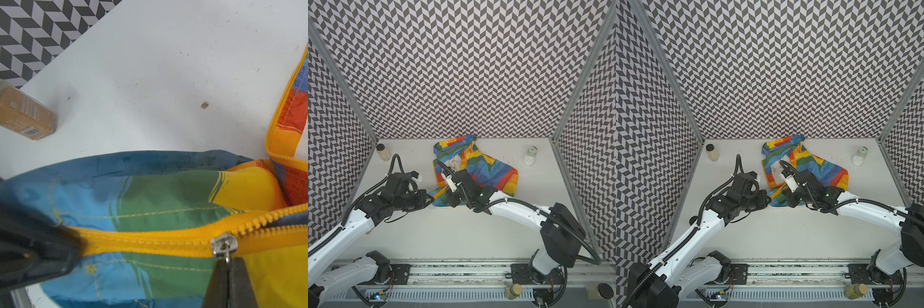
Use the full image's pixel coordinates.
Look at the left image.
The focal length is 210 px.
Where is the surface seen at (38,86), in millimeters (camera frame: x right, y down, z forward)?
(-231, -135, 548)

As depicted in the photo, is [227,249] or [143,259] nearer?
[227,249]

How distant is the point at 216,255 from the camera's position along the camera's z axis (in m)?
0.083

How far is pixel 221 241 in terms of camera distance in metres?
0.083

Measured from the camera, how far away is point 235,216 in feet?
0.301

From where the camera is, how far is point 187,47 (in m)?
0.399

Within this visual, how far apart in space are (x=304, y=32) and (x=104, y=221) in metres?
0.389

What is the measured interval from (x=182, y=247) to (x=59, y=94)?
0.476 m

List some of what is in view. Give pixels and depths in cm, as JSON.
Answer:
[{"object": "zipper", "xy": [155, 240], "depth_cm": 10.1}, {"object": "slider", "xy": [222, 246], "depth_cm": 8.2}]

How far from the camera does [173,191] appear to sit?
0.105m

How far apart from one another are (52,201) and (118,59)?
1.362 feet

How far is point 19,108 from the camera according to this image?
41.1 cm

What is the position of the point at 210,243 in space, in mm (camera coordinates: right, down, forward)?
(25, 37, 86)

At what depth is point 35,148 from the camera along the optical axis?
472 mm

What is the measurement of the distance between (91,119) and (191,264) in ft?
1.238

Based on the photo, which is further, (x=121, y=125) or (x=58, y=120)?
(x=58, y=120)

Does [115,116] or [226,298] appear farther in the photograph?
[115,116]

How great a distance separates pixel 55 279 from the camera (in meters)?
0.132
